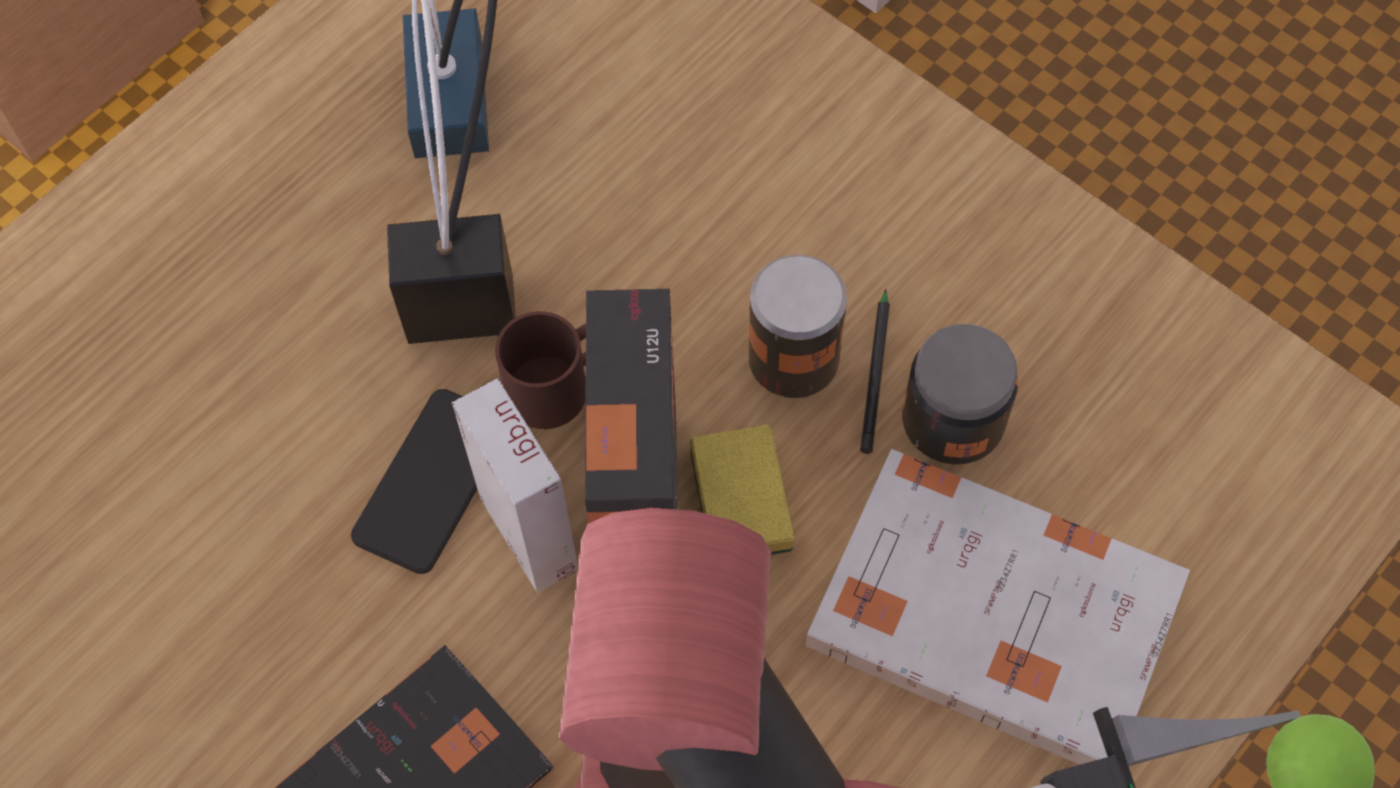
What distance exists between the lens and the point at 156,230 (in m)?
1.58

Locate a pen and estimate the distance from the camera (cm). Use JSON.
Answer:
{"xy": [875, 375], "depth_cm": 150.4}

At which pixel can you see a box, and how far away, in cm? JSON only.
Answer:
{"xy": [517, 484], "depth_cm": 128.4}

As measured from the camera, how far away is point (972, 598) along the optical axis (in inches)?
55.14

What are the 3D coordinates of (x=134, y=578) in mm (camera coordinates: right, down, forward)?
(-437, 143, 1445)

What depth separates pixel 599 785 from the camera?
118.6 cm

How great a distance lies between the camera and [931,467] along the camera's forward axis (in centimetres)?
144.8

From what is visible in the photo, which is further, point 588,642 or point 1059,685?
point 1059,685

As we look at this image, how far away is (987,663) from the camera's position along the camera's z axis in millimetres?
1378

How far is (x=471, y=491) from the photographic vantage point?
1466 millimetres

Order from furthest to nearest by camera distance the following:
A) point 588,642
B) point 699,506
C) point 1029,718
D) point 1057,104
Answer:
point 1057,104 > point 699,506 > point 1029,718 > point 588,642

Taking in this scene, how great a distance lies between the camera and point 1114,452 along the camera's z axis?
1483 millimetres

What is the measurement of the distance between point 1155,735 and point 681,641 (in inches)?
12.47

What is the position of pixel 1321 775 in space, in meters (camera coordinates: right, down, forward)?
(0.356, 0.218, 1.069)

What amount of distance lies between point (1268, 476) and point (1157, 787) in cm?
27.2

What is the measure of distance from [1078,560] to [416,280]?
549mm

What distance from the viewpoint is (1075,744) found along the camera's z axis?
1.35m

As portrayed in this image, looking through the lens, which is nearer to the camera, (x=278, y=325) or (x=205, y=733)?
(x=205, y=733)

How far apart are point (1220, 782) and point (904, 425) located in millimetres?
1024
